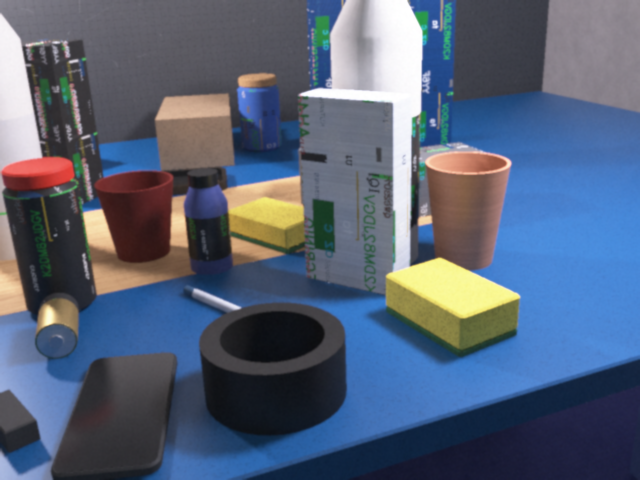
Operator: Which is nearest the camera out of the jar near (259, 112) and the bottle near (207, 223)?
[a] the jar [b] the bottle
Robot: b
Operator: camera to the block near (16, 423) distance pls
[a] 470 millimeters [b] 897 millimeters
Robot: a
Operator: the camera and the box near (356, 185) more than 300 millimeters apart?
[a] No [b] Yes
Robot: b
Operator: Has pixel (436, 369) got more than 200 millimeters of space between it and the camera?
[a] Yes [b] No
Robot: a
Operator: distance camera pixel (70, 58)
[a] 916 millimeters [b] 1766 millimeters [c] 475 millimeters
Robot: a
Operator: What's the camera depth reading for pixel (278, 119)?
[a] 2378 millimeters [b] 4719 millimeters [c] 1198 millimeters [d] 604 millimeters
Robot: c
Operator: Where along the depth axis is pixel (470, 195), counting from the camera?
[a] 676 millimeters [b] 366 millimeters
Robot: a
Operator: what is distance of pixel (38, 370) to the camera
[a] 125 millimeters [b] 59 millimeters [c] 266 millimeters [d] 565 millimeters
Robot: d
